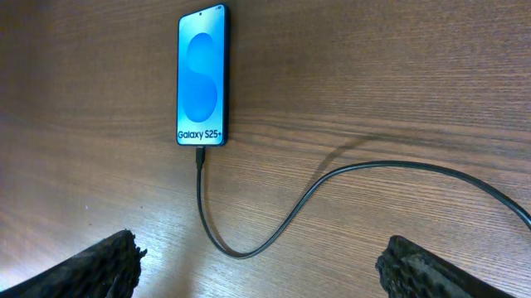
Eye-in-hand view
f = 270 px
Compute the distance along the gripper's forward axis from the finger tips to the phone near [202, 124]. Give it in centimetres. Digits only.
22.1
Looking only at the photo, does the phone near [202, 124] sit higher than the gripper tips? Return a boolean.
True
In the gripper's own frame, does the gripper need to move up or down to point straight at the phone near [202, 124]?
down
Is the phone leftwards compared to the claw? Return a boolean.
True
